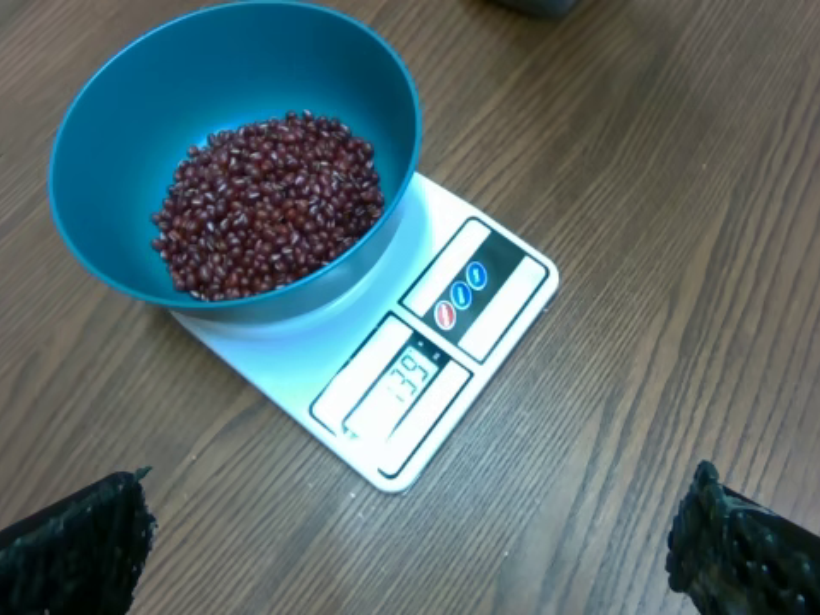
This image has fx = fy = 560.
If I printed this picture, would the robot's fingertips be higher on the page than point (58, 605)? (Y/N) Y.
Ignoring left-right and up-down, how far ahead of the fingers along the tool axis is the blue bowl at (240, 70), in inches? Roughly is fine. 10 inches ahead.
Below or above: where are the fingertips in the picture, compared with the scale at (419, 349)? In the picture, the fingertips are below the scale at (419, 349).
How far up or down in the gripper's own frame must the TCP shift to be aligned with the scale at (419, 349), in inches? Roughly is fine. For the arm to point straight at the scale at (419, 349), its up/down shift in the gripper frame is 3 inches down.
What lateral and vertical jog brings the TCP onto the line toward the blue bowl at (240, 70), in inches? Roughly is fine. Shift it 4 inches to the left and 2 inches up.
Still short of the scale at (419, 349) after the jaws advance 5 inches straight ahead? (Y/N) Y
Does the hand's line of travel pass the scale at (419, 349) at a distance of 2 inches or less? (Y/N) N
